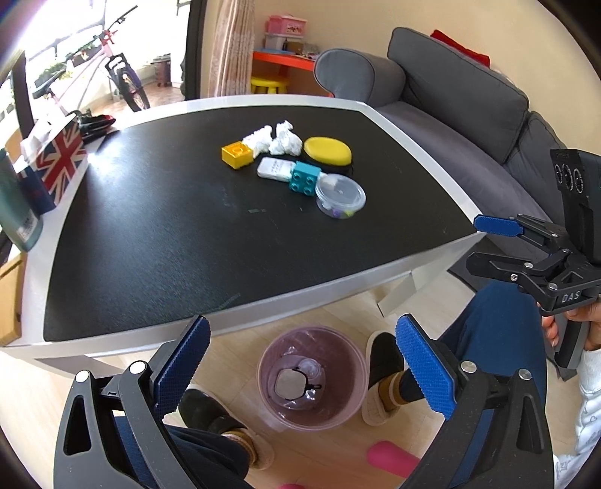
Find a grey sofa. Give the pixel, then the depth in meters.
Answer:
(450, 112), 0.791 meters

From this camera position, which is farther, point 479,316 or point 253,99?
point 253,99

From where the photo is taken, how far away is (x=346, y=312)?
0.690m

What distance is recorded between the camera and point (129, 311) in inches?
6.21

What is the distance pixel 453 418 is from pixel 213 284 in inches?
7.60

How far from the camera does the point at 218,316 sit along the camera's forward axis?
18.3 centimetres

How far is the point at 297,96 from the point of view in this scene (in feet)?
1.704

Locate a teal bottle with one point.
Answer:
(16, 210)

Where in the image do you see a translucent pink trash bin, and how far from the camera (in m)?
[311, 376], 0.548 m

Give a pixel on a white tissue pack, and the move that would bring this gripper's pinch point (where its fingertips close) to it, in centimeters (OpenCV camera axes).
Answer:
(274, 168), offset (-3.8, -14.9, 15.6)

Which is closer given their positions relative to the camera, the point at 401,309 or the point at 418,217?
the point at 418,217

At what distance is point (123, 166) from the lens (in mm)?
259

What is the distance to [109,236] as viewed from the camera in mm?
192

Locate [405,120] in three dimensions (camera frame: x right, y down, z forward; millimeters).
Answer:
(349, -461, 634)

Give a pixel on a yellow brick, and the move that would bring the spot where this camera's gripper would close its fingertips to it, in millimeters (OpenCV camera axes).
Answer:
(236, 154), offset (-87, -168, 143)

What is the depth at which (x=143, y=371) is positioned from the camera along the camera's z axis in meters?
0.062

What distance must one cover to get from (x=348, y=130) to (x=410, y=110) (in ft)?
2.111

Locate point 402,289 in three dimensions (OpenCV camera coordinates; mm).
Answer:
(276, 94, 599)

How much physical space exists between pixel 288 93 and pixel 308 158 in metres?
1.620

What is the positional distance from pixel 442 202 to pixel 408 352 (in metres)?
0.349

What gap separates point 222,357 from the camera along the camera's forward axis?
1.793 ft

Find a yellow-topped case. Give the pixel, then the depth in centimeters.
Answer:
(328, 150), 30.3 centimeters
